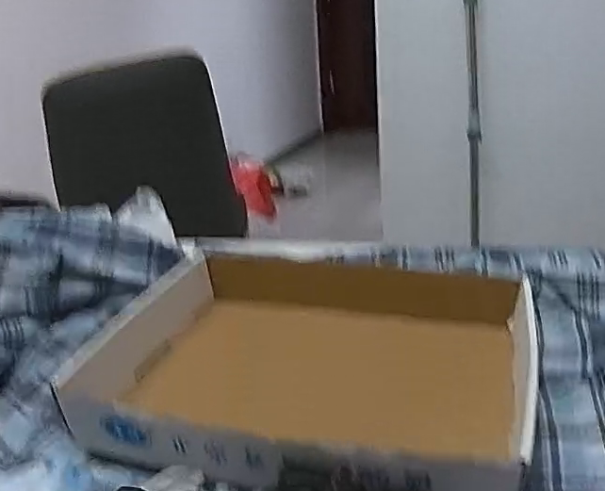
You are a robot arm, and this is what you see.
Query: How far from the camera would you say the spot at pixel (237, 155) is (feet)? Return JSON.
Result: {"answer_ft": 10.7}
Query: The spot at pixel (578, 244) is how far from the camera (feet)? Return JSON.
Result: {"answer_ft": 4.4}
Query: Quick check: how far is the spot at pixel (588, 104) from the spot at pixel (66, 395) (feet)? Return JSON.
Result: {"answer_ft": 4.3}
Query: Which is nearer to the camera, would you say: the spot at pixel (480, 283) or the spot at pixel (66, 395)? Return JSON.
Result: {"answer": "spot at pixel (66, 395)"}
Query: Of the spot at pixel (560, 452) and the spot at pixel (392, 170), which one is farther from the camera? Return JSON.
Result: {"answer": "spot at pixel (392, 170)"}
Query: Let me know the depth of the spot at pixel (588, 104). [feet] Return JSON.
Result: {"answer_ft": 4.0}
